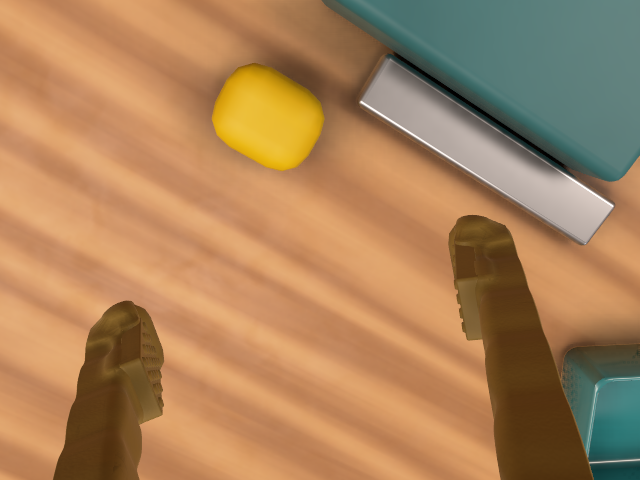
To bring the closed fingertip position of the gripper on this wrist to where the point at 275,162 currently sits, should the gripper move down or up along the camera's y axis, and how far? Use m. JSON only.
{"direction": "up", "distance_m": 0.060}

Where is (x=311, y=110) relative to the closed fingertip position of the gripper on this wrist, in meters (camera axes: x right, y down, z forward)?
(0.001, -0.087, 0.112)

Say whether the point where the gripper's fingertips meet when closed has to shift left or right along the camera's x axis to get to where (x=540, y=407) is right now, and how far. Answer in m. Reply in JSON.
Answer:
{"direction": "right", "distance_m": 0.041}

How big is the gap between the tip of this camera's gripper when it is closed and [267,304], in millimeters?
193

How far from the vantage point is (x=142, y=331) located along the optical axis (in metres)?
0.154

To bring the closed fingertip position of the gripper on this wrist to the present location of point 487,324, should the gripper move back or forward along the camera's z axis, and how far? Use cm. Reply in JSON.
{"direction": "back", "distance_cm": 6.0}

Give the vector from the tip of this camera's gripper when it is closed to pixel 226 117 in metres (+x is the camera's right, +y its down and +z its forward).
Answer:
(-0.044, -0.083, 0.109)

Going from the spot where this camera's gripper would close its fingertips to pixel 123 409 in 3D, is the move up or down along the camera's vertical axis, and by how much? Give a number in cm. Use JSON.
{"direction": "down", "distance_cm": 2.1}

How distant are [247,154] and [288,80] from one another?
4.6cm

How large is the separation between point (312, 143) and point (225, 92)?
0.054m

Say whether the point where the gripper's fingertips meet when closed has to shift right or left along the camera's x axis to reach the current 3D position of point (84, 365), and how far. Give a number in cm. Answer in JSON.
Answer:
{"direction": "left", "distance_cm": 5.8}

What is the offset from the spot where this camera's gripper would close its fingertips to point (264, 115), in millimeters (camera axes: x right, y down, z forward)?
(-24, -83, 107)

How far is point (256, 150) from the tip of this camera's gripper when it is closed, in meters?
0.136

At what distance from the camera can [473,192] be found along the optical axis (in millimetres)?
345

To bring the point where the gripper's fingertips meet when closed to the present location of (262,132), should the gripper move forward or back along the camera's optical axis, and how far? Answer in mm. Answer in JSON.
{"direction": "forward", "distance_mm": 110}

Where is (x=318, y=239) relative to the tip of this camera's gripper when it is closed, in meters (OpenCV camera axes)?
(0.005, -0.017, 0.177)

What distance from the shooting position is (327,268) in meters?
0.356

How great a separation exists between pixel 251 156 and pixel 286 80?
1.79 inches

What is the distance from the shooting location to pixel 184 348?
0.368 metres

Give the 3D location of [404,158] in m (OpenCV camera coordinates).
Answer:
(0.054, -0.052, 0.336)
